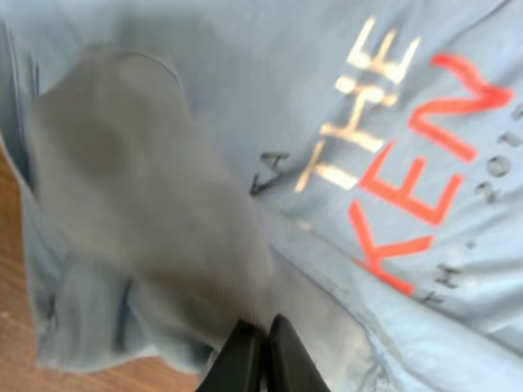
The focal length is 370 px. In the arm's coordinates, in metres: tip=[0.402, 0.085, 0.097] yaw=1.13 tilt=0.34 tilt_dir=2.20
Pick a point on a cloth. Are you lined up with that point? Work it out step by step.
Cloth: pixel (428, 110)
Where the gripper would land: (231, 235)
Offset right in the image ~ 0.106 m
Offset up in the image ~ 0.068 m
Image right, in the arm's axes = (cos(yaw), sin(yaw)) = (cos(1.13), sin(1.13)) = (0.427, 0.904)
Image up, in the arm's axes = (-sin(yaw), cos(yaw)) = (-0.904, 0.427)
Move = offset right * image right + offset up * image up = 0.106 * (0.427, 0.904) + 0.068 * (-0.904, 0.427) = (-0.016, 0.125) m
Target = tip + move = (0.402, 0.085) + (-0.016, 0.125) = (0.386, 0.210) m
Distance to move = sqrt((-0.016)**2 + 0.125**2) = 0.126 m
Lined up (within 0.02 m)? 0.126 >= 0.02, so no
